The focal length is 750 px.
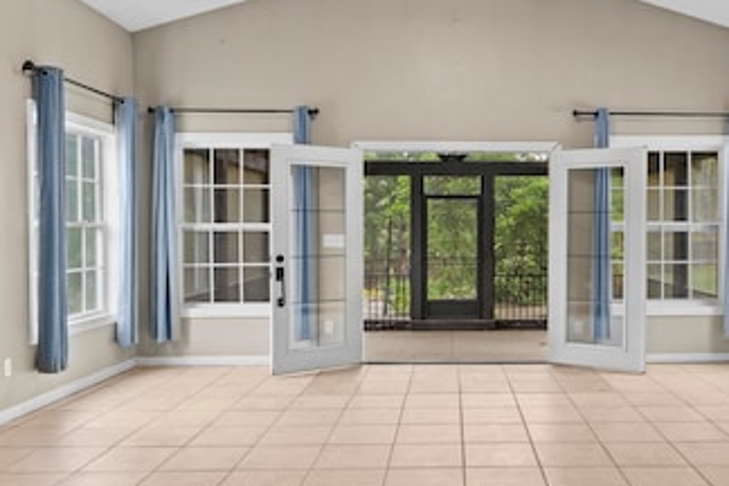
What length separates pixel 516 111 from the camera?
6750mm

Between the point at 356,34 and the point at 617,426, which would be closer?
the point at 617,426

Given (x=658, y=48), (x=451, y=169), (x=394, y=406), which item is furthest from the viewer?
(x=451, y=169)

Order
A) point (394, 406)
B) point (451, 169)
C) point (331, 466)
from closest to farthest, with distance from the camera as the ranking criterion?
point (331, 466), point (394, 406), point (451, 169)

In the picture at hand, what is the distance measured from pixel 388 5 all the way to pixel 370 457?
4.29 metres

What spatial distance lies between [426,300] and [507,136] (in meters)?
3.67

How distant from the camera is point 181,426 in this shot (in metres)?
4.96

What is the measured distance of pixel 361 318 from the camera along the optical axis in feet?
22.7

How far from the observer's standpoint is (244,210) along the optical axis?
7187 mm

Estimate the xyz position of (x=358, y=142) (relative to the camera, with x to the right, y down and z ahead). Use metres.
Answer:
(-0.03, -0.90, 6.88)

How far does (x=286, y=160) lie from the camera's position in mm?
6582

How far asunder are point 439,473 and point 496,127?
12.4ft

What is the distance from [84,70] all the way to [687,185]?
17.3 ft

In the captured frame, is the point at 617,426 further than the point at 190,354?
No

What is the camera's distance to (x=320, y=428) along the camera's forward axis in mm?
4793

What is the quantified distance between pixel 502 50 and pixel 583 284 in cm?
225

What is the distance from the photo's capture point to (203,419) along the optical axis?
5.12 meters

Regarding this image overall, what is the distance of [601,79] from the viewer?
6.66 metres

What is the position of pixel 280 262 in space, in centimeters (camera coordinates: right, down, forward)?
(-69, 16, 653)

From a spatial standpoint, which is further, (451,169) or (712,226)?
(451,169)

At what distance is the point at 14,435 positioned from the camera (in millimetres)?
4865

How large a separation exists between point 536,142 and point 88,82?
3.74 meters

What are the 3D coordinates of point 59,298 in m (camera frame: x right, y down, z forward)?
(-2.02, 0.37, 5.41)
